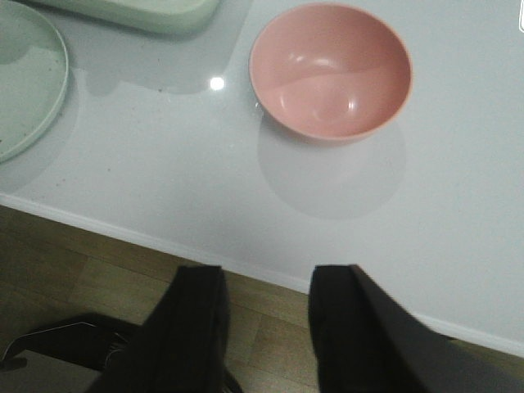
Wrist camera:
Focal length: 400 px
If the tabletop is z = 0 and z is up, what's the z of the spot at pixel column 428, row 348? It's 0.256 m up.
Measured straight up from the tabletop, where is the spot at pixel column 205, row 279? Its height is 0.229 m.
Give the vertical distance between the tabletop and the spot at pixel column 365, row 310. Its height is 0.241 m.
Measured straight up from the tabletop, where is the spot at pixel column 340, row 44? It's 0.034 m up.
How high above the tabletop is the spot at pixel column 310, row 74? It's 0.017 m up.
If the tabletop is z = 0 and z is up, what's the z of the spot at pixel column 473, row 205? It's 0.000 m up.
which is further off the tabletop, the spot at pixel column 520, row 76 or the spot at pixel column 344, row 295 It's the spot at pixel column 344, row 295.
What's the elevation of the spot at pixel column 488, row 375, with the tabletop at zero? It's 0.261 m up.
